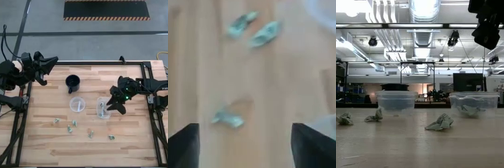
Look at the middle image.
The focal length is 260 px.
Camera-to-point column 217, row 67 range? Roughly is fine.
392 millimetres
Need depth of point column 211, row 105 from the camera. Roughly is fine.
369 millimetres
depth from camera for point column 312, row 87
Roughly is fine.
312 millimetres
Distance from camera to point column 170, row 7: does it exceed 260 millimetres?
yes
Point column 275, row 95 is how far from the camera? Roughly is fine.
329 millimetres
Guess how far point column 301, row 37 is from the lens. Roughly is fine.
346 millimetres
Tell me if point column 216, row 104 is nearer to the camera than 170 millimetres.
no
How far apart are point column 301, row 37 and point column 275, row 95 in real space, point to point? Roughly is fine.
84 millimetres
